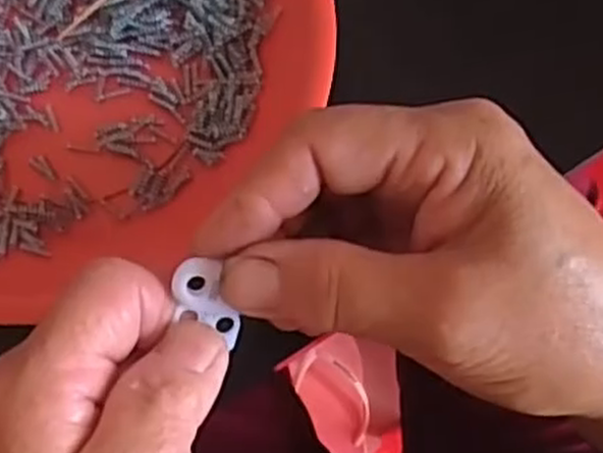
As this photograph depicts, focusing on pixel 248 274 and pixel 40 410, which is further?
pixel 248 274

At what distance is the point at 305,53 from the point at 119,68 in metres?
0.07

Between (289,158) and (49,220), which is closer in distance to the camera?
(289,158)

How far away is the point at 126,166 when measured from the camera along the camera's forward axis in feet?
0.96

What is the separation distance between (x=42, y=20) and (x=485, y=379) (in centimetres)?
21.4

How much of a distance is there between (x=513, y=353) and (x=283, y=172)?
7.1cm

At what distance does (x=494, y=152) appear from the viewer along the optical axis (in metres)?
0.19

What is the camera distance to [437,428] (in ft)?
1.58

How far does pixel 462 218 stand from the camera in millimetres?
195

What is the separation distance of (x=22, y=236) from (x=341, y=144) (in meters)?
0.14

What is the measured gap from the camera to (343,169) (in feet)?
0.65

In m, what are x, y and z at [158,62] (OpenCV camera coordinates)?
(-0.053, -0.060, 0.301)

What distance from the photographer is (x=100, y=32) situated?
0.990ft

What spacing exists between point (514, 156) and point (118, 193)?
15.2 centimetres

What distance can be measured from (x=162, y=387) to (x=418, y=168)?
82mm

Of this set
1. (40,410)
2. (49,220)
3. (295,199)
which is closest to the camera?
(40,410)

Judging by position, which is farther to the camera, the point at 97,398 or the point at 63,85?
the point at 63,85

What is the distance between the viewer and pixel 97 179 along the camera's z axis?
11.49 inches

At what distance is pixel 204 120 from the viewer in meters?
0.29

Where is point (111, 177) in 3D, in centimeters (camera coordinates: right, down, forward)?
(-6.8, -1.8, 29.2)

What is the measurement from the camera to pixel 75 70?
0.30 meters

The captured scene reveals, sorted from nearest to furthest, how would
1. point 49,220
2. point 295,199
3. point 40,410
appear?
point 40,410, point 295,199, point 49,220

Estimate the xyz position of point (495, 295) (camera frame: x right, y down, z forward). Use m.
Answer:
(0.046, 0.016, 0.186)
